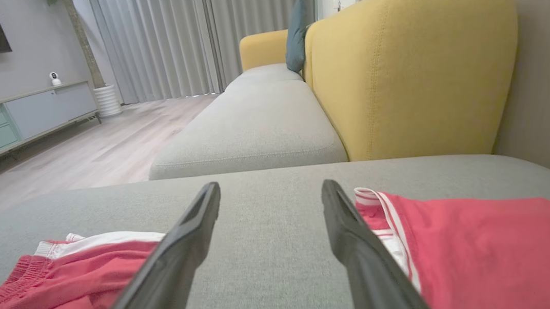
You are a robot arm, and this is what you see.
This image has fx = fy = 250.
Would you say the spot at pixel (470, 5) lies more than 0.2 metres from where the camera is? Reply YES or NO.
YES.
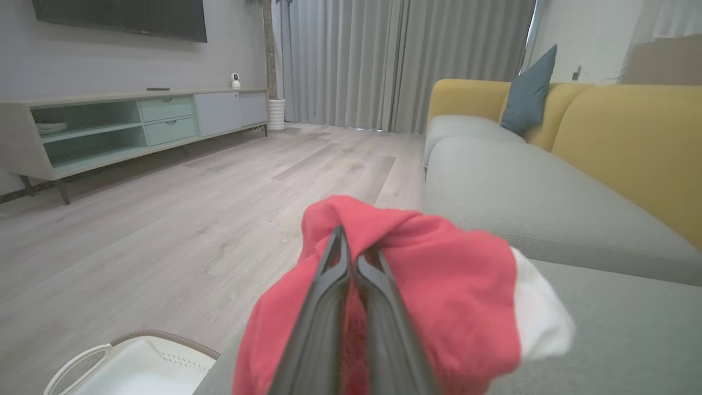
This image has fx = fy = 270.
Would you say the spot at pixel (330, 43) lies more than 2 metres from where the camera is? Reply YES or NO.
YES.
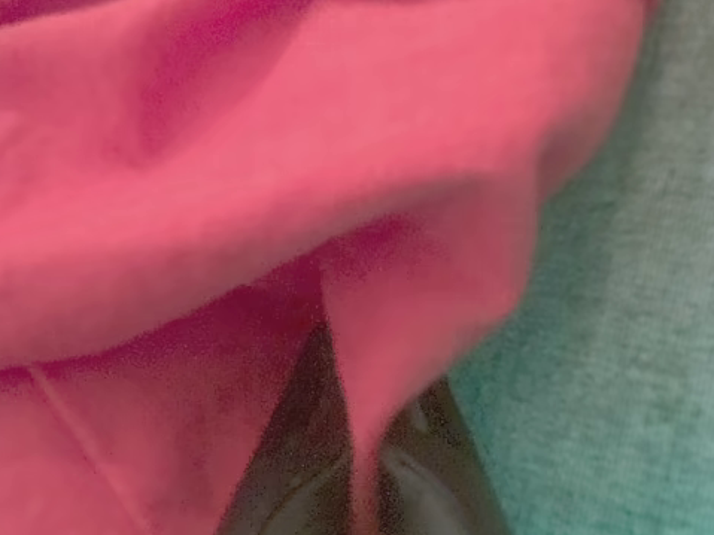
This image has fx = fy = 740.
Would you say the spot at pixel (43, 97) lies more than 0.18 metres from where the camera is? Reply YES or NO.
NO.
